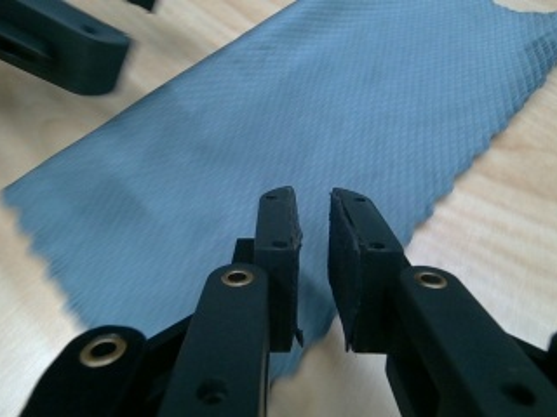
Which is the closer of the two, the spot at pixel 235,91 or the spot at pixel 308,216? The spot at pixel 308,216.
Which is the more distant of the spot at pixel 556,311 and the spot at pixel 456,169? The spot at pixel 456,169.
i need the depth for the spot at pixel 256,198 13.9 cm.
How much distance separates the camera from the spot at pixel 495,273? 12.3 cm.
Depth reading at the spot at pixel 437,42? 18.7 cm.
